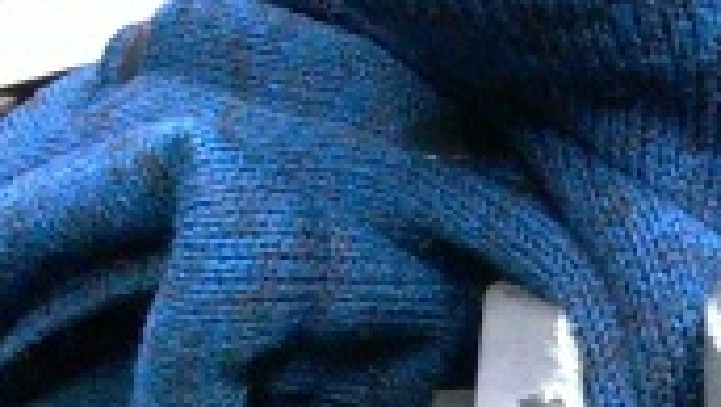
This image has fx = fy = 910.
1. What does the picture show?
A close-up of bunched-up blue knitted fabric with dark folds, and pale grey-white pieces at the lower right.
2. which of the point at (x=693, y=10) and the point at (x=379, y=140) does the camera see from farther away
The point at (x=379, y=140), I'd say.
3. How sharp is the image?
Somewhat blurry and low resolution.
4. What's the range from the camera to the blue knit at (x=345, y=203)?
It's 10.3 centimetres away.
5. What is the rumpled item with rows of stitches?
It is a piece of knitted fabric, perhaps a sweater or scarf.
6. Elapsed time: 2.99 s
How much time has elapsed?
2.99 seconds have elapsed.
